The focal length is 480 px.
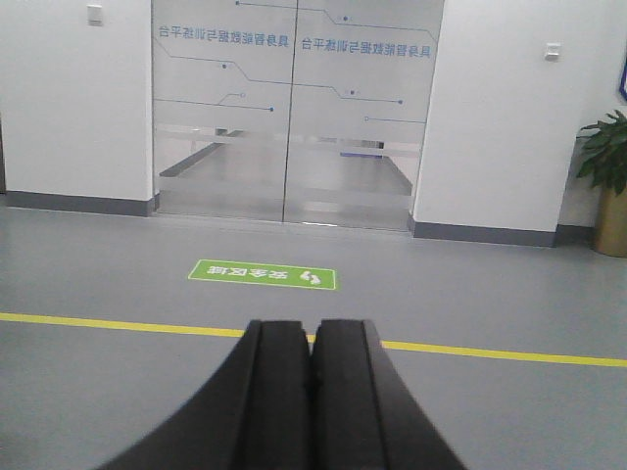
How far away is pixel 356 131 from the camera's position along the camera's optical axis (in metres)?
3.250

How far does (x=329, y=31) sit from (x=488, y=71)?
104.5 centimetres

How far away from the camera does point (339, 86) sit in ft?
10.474

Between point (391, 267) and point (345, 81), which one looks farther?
point (345, 81)

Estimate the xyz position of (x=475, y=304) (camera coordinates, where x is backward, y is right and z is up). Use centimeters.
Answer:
(-236.0, 83.3, -44.4)

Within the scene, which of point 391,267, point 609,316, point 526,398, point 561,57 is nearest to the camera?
point 526,398

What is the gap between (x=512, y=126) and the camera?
316.0 cm

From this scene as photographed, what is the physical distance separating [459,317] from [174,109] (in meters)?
2.274

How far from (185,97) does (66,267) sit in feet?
4.574

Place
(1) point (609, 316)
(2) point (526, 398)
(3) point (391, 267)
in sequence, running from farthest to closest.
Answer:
(3) point (391, 267) → (1) point (609, 316) → (2) point (526, 398)

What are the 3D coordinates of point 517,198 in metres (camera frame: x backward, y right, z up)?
(-3.264, 1.435, 0.101)

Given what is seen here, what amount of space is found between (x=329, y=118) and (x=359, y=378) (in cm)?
321.5

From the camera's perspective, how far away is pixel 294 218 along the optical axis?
3.398 meters

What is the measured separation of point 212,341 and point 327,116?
186.3 centimetres

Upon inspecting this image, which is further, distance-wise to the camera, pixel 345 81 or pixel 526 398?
pixel 345 81

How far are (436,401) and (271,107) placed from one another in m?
2.220

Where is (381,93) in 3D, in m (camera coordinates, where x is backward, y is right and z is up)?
(-3.187, 0.507, 0.793)

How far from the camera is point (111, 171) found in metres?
3.320

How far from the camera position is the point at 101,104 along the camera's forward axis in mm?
3213

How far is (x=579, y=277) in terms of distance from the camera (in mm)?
2803

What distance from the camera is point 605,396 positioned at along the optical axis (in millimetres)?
1688

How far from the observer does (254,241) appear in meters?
3.047

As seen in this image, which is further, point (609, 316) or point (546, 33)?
point (546, 33)
